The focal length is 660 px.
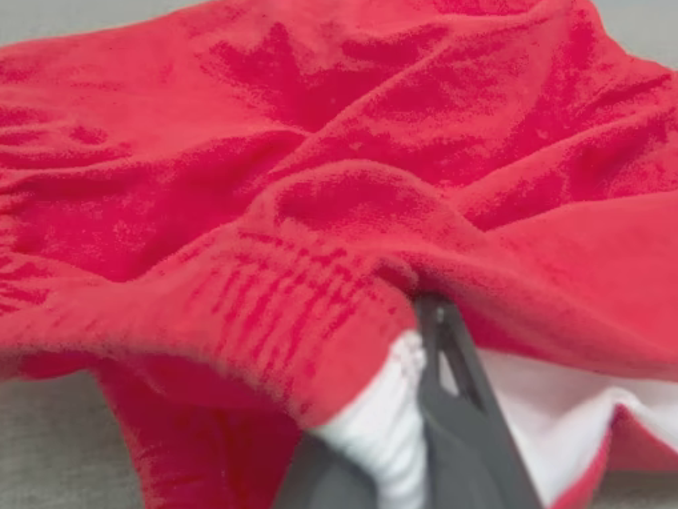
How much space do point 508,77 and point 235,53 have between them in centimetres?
9.3

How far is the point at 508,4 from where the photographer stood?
230mm

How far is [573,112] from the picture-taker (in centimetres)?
21.3

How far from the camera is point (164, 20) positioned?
24.0cm

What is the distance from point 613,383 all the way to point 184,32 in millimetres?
186

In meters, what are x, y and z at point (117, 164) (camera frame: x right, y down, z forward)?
(-0.058, -0.023, 0.181)

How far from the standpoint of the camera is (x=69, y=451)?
5.74 inches

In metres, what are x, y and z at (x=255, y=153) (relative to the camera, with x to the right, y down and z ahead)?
(-0.024, -0.029, 0.195)

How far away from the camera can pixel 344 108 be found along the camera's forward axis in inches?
8.43

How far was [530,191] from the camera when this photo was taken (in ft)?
0.593

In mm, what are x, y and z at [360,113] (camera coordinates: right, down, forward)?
(7, -42, 196)

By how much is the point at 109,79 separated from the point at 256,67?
0.153 feet

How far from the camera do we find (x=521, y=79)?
20.5 centimetres

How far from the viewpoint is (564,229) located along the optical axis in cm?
14.7

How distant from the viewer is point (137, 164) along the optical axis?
0.597 feet
